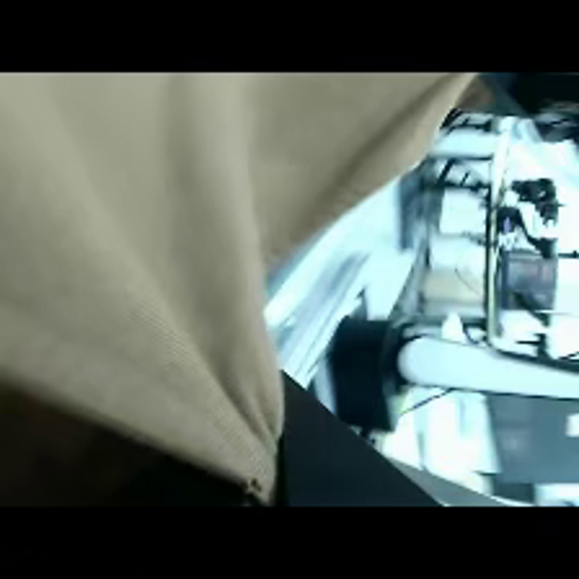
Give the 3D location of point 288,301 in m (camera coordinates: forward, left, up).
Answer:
(0.683, -0.020, -0.002)

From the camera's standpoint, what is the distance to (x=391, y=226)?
108.5 cm

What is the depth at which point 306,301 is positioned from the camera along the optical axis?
73.8cm

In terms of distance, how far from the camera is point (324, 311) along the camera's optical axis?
77.4cm

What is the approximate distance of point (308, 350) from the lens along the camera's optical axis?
711 mm

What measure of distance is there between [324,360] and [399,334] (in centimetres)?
9.3

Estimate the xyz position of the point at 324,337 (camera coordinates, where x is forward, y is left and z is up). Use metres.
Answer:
(0.737, -0.065, -0.045)

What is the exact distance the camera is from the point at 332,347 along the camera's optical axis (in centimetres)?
74.4

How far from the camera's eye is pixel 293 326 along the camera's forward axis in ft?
2.301

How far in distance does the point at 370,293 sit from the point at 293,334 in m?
0.295

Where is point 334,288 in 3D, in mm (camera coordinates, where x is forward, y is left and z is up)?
(818, -86, 15)

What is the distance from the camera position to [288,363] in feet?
2.241

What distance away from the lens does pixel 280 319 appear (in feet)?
2.182

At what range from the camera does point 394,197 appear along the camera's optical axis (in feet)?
3.629
